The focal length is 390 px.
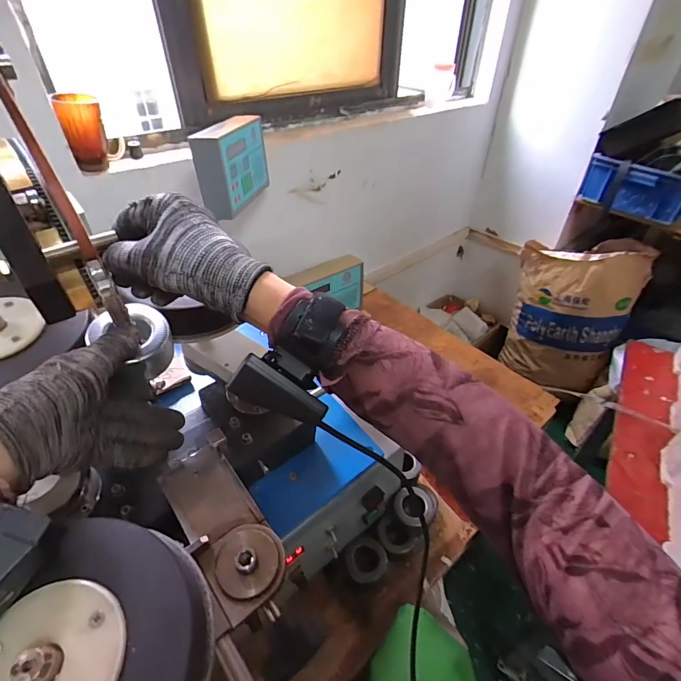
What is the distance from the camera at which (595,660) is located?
0.187 metres

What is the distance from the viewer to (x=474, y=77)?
1.329 m

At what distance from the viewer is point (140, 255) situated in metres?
0.267

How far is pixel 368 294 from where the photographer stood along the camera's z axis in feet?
3.753

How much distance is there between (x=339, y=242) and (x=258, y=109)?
41.8 cm

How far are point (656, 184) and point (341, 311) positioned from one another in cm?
132.0

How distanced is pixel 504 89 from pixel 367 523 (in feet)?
4.801

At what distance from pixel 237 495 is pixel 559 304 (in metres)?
1.307

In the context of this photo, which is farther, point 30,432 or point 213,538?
point 213,538

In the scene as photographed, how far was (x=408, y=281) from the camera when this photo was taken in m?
1.880

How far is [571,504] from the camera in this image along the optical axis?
0.218 metres

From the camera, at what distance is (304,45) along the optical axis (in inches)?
39.17

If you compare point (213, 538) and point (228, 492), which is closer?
point (213, 538)

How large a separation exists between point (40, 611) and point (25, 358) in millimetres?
190

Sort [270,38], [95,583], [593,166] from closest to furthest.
1. [95,583]
2. [270,38]
3. [593,166]

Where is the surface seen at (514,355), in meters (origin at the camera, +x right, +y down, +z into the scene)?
(0.680, 0.059, 1.520)

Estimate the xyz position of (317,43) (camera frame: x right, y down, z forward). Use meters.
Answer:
(-0.060, -0.766, 1.001)

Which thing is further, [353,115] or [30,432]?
[353,115]

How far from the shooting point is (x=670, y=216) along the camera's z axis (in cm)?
110.7

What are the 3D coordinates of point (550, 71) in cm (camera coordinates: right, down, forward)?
(69.4, -88.9, 128.1)

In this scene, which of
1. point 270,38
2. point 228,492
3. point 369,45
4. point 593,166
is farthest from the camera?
point 593,166

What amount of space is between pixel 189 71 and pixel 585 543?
1038mm

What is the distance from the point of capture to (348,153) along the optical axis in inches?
43.95
